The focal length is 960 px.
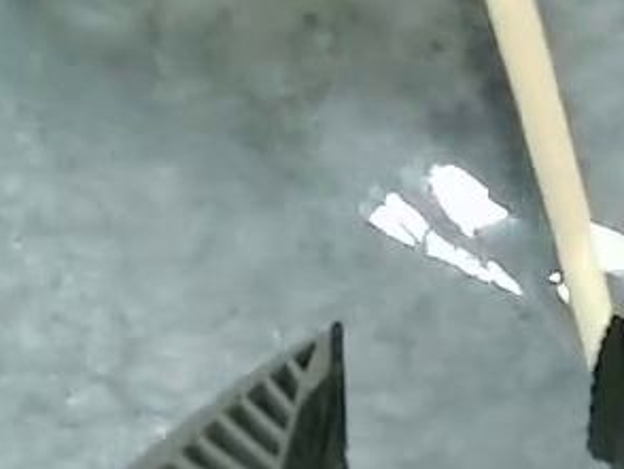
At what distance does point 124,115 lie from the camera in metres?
0.14

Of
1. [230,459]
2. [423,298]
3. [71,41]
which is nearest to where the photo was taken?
[230,459]

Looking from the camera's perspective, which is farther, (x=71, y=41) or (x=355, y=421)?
(x=355, y=421)

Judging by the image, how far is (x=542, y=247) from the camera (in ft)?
0.48

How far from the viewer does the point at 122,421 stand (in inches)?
6.56

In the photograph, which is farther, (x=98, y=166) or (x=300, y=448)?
(x=98, y=166)

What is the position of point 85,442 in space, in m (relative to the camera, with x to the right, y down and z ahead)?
(-0.038, 0.035, 0.169)

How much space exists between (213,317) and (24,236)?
0.100 feet

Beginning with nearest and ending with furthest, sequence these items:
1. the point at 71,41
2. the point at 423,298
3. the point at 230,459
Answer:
the point at 230,459
the point at 71,41
the point at 423,298

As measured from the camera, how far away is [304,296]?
6.01 inches

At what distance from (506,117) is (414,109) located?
1.3 centimetres

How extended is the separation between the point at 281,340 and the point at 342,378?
33 mm

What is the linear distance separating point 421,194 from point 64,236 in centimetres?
5.4

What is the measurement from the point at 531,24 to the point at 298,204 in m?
0.04

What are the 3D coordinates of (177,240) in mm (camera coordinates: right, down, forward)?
(-20, 1, 148)

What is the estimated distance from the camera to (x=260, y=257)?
0.489 feet

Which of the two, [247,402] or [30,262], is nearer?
[247,402]

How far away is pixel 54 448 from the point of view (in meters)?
0.17

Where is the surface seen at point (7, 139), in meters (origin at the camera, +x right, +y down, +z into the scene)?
(-0.042, -0.014, 0.140)

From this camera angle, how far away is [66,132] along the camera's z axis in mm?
139

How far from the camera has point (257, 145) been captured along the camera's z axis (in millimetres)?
139

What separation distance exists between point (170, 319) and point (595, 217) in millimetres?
69

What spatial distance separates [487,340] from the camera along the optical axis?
157 millimetres
